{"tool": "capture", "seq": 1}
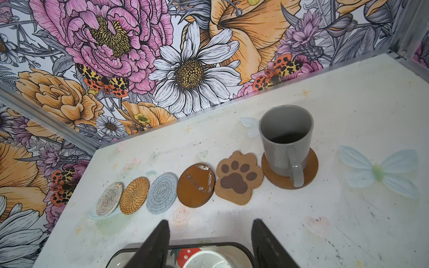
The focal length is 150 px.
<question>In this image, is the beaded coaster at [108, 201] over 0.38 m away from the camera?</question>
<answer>Yes.</answer>
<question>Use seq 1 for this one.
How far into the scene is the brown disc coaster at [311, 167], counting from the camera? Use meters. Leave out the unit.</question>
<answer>0.305</answer>
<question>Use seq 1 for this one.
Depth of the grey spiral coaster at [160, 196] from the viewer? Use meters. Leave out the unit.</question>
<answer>0.421</answer>
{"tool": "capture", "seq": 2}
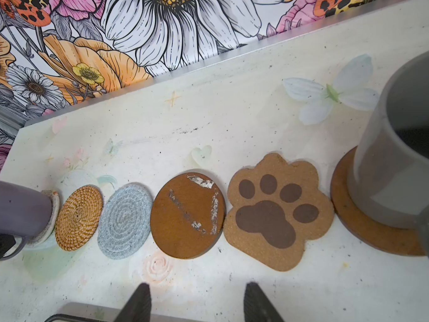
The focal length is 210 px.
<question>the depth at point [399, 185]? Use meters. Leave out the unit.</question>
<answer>0.146</answer>
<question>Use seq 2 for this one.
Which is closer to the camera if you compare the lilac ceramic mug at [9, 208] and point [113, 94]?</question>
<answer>lilac ceramic mug at [9, 208]</answer>
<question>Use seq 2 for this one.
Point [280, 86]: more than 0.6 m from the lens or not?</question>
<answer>No.</answer>
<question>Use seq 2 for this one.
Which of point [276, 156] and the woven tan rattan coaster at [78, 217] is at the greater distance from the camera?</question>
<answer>woven tan rattan coaster at [78, 217]</answer>
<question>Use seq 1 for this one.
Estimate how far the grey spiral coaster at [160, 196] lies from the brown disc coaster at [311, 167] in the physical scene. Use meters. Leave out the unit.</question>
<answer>0.375</answer>
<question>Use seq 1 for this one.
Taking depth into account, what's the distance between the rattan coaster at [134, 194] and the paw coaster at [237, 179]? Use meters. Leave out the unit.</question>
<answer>0.324</answer>
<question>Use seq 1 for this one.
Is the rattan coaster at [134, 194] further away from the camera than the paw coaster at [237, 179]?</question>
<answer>Yes.</answer>
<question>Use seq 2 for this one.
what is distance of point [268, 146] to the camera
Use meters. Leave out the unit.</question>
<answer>0.291</answer>
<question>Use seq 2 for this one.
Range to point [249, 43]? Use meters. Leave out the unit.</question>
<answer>0.413</answer>
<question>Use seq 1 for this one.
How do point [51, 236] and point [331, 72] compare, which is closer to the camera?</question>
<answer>point [331, 72]</answer>
